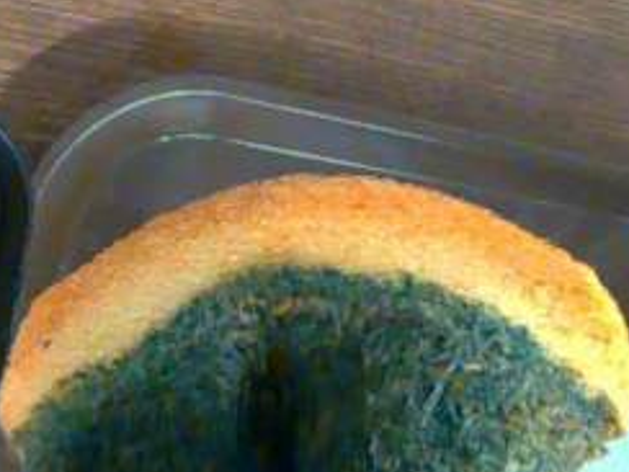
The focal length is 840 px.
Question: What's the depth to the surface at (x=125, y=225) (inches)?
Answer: roughly 9.1 inches

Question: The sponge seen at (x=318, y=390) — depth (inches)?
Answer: roughly 2.9 inches

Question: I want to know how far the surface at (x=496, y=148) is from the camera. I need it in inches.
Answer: roughly 10.4 inches

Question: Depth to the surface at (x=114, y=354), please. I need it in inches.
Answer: roughly 2.9 inches

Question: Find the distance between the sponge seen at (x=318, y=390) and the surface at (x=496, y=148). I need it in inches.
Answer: roughly 8.0 inches

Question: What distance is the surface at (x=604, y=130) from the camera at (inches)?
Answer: roughly 11.1 inches

